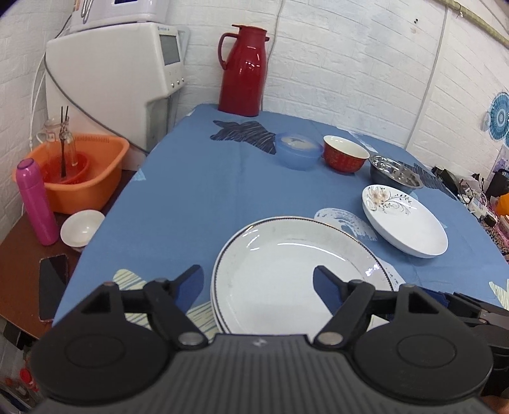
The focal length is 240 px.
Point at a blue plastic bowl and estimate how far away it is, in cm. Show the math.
Pixel: (297, 151)
Opposite edges: (275, 145), (318, 159)
Span in the image = sqrt((318 - 275)^2 + (159 - 145)^2) = 45 px
Physical span ≈ 8.6 cm
Distance from the camera = focal length * physical span / span in the image = 240 * 8.6 / 45 = 45.9 cm
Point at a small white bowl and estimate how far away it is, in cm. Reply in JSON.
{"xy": [78, 229], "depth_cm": 39.7}
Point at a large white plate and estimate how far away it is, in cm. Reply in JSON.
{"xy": [403, 222], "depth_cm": 37.8}
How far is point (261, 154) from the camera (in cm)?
47.6
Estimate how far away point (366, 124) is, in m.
0.844
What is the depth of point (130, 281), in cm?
19.8
